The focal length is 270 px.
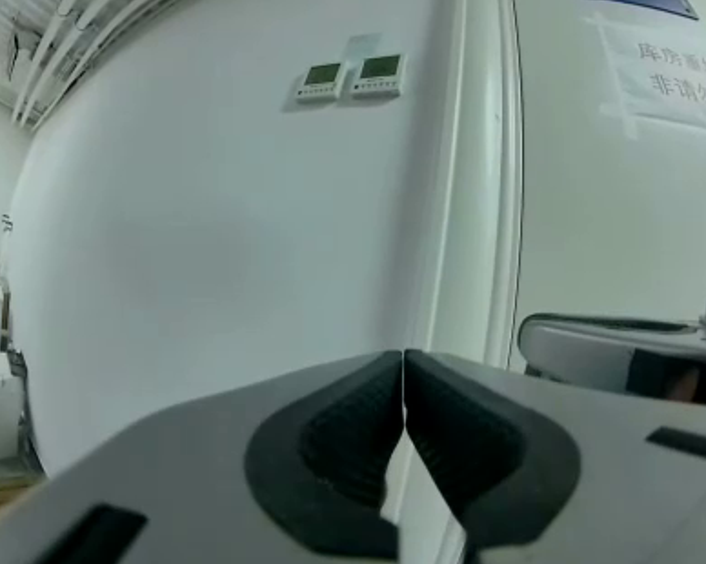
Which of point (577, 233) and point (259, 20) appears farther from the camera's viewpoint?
point (259, 20)

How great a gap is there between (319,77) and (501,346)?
502 millimetres

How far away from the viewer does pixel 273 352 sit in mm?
393

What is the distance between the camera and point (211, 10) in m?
0.661

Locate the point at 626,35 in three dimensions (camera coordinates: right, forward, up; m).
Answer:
(0.441, 0.191, 0.378)

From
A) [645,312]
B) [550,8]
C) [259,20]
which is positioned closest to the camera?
[645,312]

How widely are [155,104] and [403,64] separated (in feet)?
2.616

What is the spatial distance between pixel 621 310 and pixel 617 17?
1.654 feet

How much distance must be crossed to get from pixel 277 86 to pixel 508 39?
1.428ft

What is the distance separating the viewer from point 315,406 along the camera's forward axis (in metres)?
0.075

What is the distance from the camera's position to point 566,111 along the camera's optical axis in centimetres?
25.2

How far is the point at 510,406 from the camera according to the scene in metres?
0.065

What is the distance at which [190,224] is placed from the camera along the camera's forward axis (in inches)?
19.48

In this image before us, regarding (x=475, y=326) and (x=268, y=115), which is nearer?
(x=475, y=326)

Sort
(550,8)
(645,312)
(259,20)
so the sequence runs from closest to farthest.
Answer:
(645,312) < (550,8) < (259,20)

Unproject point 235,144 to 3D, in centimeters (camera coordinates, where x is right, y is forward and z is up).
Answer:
(-23.4, 47.1, 25.2)

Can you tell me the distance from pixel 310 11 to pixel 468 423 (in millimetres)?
773

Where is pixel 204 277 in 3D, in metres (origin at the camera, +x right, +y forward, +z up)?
(-0.257, 0.463, 0.000)

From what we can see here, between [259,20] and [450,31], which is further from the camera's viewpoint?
[259,20]

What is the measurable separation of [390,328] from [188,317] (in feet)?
1.194

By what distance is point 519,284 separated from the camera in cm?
27.8

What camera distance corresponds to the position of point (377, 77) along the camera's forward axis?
0.352 m

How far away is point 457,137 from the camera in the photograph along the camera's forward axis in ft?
0.940
